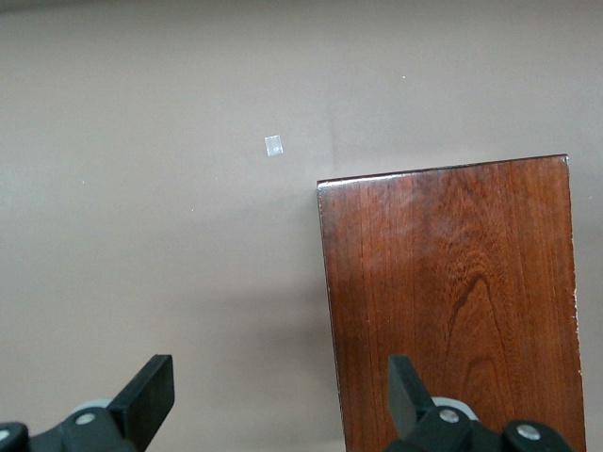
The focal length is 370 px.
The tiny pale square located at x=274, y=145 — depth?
roughly 57.5 cm
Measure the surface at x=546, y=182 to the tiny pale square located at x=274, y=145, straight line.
roughly 36.9 cm
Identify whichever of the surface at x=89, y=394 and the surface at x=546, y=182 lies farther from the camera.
the surface at x=89, y=394
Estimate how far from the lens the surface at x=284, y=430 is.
roughly 60.4 cm
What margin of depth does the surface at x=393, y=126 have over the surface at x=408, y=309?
roughly 19.3 cm
